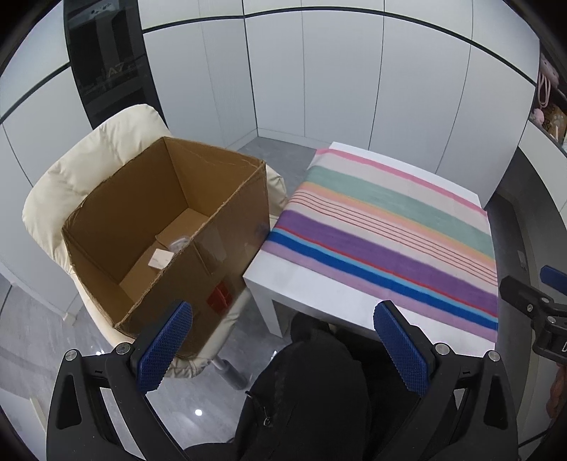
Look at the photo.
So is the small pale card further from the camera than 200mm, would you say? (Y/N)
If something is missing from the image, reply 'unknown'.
Y

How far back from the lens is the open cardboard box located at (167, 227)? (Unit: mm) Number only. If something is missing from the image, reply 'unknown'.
501

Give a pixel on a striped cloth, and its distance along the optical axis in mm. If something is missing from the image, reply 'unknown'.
(386, 227), 434mm

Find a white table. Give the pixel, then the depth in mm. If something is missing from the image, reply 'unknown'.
(319, 287), 362mm

